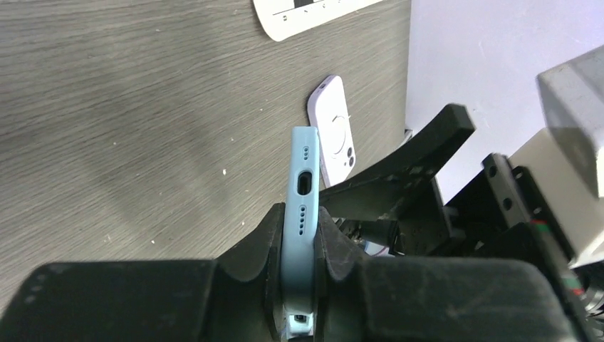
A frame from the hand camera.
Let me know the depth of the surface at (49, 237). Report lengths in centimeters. Approx. 17.1 cm.
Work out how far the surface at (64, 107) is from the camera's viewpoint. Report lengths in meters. Approx. 0.164 m.
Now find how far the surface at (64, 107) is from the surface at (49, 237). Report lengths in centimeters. Approx. 7.3 cm.
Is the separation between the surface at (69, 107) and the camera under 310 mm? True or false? True.
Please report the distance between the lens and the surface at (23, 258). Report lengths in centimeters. Approx. 16.3 cm.
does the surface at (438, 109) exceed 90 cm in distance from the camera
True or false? False.
